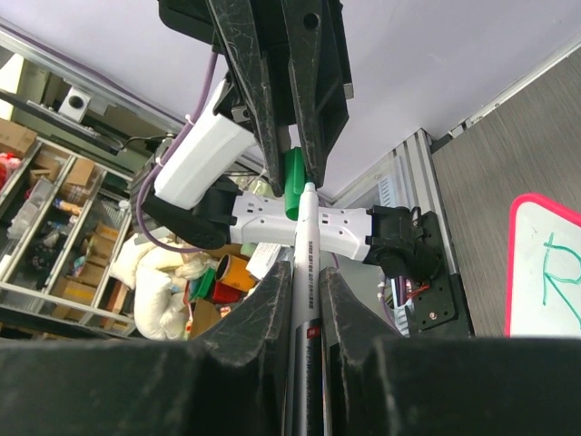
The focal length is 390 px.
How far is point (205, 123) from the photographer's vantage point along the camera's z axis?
1.263 feet

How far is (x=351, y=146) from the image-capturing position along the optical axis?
0.842m

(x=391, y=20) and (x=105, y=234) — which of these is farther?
(x=105, y=234)

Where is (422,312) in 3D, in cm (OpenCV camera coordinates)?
(20.6, 14.6, 59.5)

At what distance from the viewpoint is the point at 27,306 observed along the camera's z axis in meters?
3.405

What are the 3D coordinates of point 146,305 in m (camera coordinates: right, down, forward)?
(-1.058, 0.649, 2.961)

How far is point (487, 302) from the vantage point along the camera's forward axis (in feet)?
1.700

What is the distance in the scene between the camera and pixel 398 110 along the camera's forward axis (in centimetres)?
76.4

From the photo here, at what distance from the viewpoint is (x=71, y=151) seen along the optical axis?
4.000m

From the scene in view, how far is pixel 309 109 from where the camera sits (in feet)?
0.624

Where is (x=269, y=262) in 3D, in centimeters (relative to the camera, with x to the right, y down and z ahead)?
(-5.5, 11.9, 106.9)

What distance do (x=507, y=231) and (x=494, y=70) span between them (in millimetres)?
323

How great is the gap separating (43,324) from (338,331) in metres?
4.016

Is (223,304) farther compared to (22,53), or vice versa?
(223,304)

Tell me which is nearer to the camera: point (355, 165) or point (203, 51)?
point (203, 51)

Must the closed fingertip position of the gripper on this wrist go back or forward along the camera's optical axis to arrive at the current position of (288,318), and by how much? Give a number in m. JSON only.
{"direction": "back", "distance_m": 0.040}

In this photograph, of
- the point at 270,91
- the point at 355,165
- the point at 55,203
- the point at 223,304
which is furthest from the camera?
the point at 55,203

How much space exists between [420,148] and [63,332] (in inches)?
143.29

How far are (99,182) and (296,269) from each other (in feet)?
14.110

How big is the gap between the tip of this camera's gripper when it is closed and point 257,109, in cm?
8.9

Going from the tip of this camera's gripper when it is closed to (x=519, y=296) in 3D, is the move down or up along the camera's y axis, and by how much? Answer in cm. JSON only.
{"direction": "down", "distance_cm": 4.6}

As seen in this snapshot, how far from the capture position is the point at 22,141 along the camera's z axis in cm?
374.8

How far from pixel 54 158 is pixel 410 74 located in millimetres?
4069

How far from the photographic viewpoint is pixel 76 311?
348.2 centimetres

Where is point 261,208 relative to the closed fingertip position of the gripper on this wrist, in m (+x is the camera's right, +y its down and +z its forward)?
(-0.044, -0.033, 0.388)

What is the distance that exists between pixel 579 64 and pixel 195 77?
0.628 m

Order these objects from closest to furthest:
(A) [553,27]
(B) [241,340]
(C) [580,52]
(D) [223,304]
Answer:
(B) [241,340], (C) [580,52], (A) [553,27], (D) [223,304]
